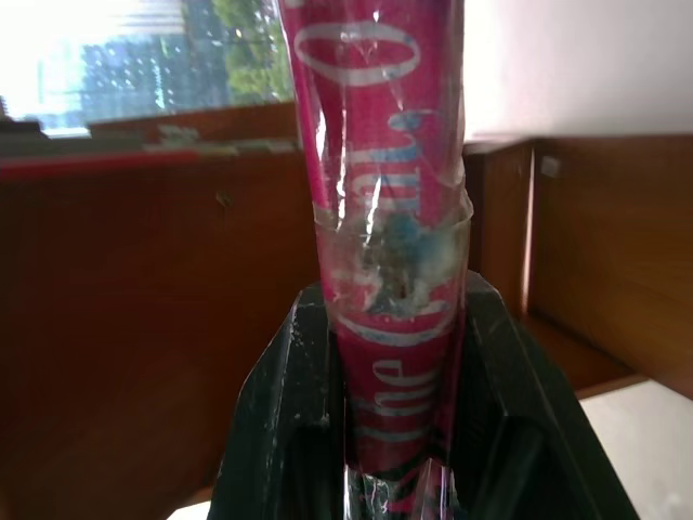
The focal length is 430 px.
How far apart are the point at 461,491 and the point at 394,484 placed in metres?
0.011

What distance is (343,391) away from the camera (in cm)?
6.5

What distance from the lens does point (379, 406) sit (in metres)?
0.065

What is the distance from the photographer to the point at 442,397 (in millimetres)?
69

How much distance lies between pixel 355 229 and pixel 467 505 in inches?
1.89

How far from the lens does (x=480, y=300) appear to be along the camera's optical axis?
0.072 metres

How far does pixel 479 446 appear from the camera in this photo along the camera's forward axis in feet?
0.203

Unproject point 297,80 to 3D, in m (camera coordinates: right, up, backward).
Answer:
(-0.007, 0.026, -0.061)

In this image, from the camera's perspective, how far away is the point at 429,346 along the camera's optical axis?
62mm

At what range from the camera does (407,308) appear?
0.060 m

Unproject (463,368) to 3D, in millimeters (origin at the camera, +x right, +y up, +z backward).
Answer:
(18, -17, -67)

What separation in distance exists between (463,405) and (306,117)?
0.049 metres

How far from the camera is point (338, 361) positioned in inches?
2.56

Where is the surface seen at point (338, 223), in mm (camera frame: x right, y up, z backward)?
(-1, 5, -59)

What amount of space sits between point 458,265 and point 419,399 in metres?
0.021

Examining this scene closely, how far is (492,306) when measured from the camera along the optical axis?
0.071 meters

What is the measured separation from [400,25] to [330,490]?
0.214ft
